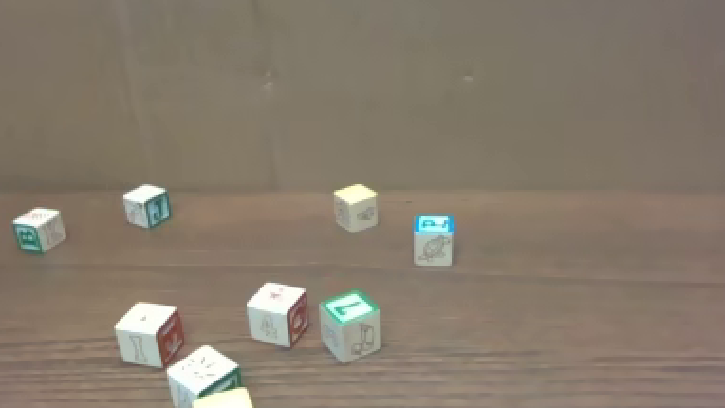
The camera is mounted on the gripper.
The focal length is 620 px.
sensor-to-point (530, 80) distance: 22.7 inches
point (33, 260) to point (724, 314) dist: 21.4 inches
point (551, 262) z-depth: 19.4 inches
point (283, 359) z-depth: 15.5 inches
